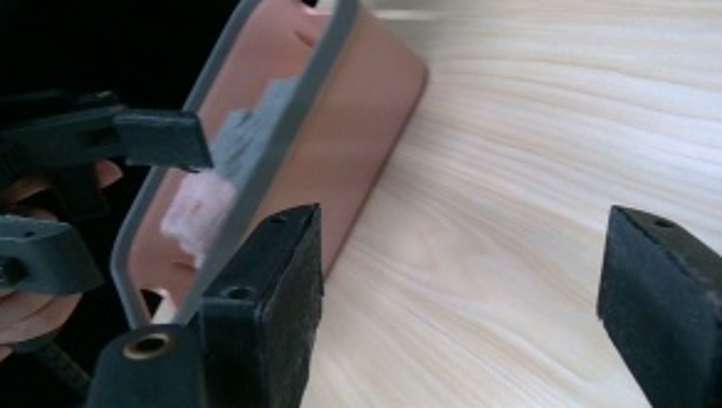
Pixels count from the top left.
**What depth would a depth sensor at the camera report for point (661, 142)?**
9.0 inches.

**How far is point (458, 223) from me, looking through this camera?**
12.0 inches.

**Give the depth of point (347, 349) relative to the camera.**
13.3 inches.

